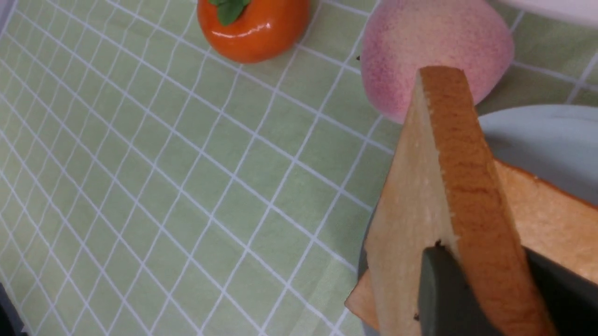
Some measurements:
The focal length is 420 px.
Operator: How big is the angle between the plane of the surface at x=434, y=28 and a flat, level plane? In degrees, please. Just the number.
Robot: 22
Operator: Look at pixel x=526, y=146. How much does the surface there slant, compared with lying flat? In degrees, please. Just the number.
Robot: 23
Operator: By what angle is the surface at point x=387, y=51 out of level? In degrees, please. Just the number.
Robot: 13
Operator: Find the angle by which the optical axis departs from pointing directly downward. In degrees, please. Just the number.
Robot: 37
